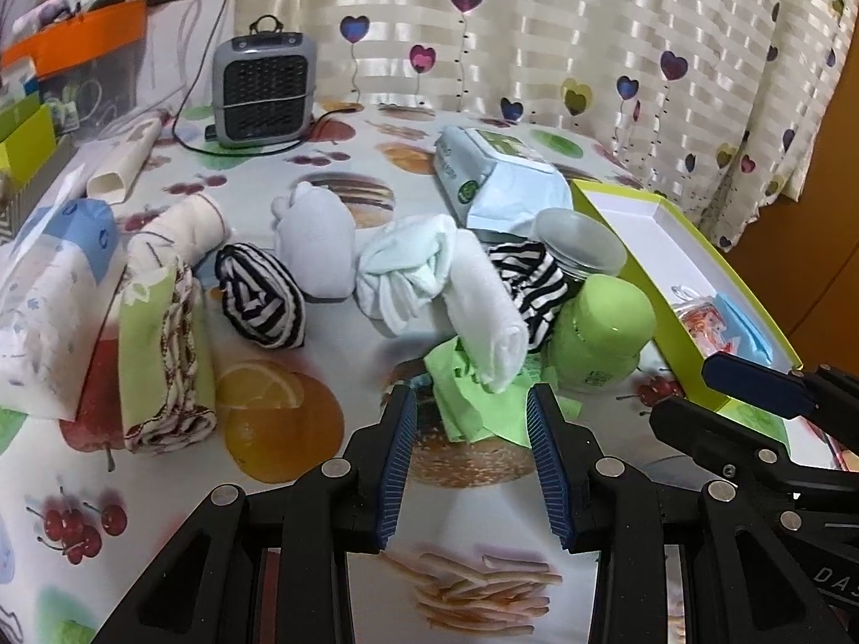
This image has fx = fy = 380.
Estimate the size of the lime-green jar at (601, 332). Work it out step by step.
Physical span ≈ 7.3 cm
Endpoints: (571, 388), (629, 282)
Apparent span = √((629 - 571)² + (388 - 282)²) = 121 px
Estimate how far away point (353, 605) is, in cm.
11.6
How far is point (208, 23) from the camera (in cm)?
39.8
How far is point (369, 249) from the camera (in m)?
0.222
